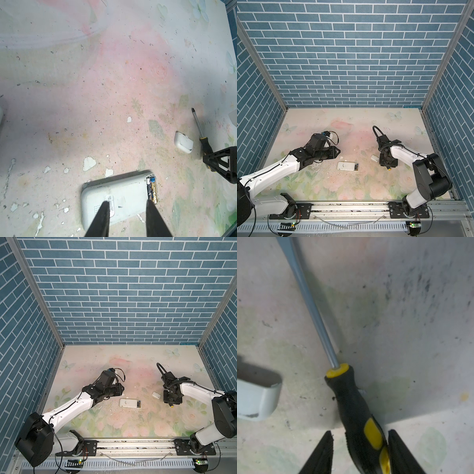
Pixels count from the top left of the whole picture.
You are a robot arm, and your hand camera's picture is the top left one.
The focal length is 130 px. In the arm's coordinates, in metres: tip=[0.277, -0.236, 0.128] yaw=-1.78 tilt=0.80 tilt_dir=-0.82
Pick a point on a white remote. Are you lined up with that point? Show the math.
White remote: pixel (116, 197)
Where the gripper would land if lowered vertically: (83, 179)
Gap right in the image ≈ 0.046 m
Gap up in the image ≈ -0.026 m
Image right, in the arm's axes = (cos(yaw), sin(yaw)) = (cos(-1.78), sin(-1.78)) = (-0.208, -0.978)
Image up, in the arm's axes = (-sin(yaw), cos(yaw)) = (0.978, -0.208)
Move = gap right × image right + gap up × image up = 0.046 × (-0.208, -0.978) + (-0.026) × (0.978, -0.208) = (-0.035, -0.040) m
New position = tip + move = (0.277, -0.236) + (-0.035, -0.040) = (0.242, -0.276) m
Length of the move = √((-0.035)² + (-0.040)²) = 0.053 m
Lined up (within 0.02 m)? 0.053 ≥ 0.02, so no
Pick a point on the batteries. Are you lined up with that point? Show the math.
Batteries: pixel (153, 190)
Where the gripper would land if lowered vertically: (83, 179)
Gap right in the image ≈ 0.120 m
Gap up in the image ≈ -0.027 m
Image right, in the arm's axes = (cos(yaw), sin(yaw)) = (cos(-1.78), sin(-1.78)) = (-0.208, -0.978)
Image up, in the arm's axes = (-sin(yaw), cos(yaw)) = (0.978, -0.208)
Move = gap right × image right + gap up × image up = 0.120 × (-0.208, -0.978) + (-0.027) × (0.978, -0.208) = (-0.051, -0.112) m
New position = tip + move = (0.277, -0.236) + (-0.051, -0.112) = (0.226, -0.348) m
Length of the move = √((-0.051)² + (-0.112)²) = 0.123 m
Lined up (within 0.02 m)? 0.123 ≥ 0.02, so no
